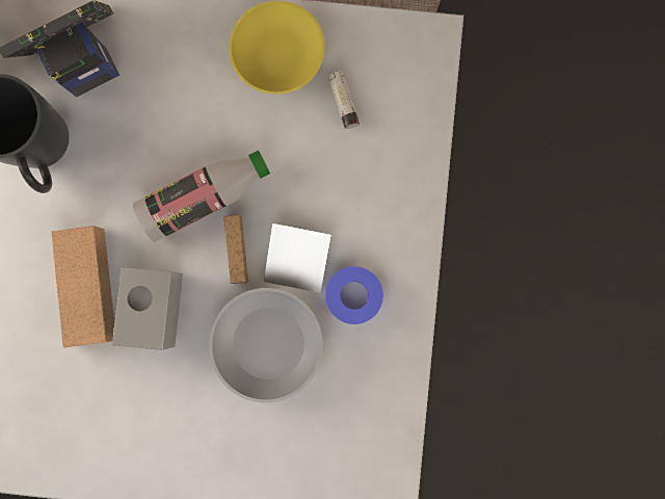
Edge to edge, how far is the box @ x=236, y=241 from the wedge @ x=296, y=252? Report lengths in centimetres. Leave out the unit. 1.8
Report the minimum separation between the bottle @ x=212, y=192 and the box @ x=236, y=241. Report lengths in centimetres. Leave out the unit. 0.9
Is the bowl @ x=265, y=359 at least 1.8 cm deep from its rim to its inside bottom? Yes
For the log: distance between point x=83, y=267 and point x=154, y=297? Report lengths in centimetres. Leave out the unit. 9.3
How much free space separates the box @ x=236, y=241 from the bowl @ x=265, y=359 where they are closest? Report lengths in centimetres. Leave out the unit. 1.3
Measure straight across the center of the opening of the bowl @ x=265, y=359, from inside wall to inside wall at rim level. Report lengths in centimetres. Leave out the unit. 11.9
